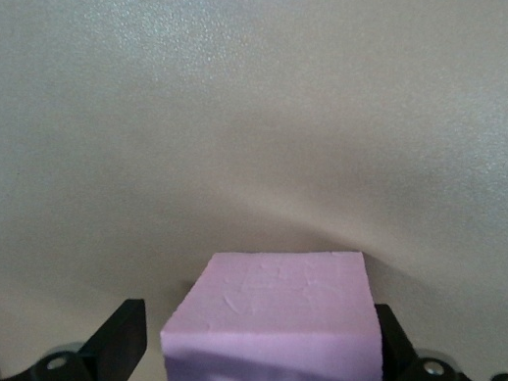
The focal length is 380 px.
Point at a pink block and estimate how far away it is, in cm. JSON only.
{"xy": [275, 330], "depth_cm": 10.5}
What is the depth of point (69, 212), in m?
0.171
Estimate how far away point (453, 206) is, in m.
0.153
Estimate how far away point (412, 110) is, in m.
0.147
